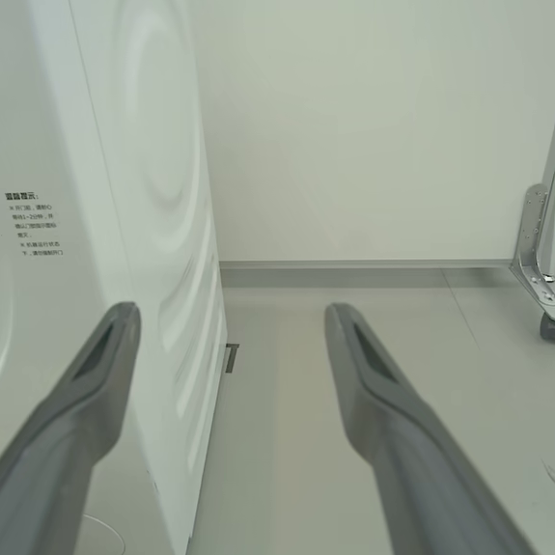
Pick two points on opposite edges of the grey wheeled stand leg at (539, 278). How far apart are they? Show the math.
Physical size ≈ 27.0 cm
Opposite edges: (524, 204), (553, 341)
Apparent size = sqrt((553 - 524)^2 + (341 - 204)^2) = 140 px
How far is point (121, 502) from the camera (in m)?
0.48
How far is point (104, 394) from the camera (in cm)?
8.5
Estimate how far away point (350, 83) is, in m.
0.84
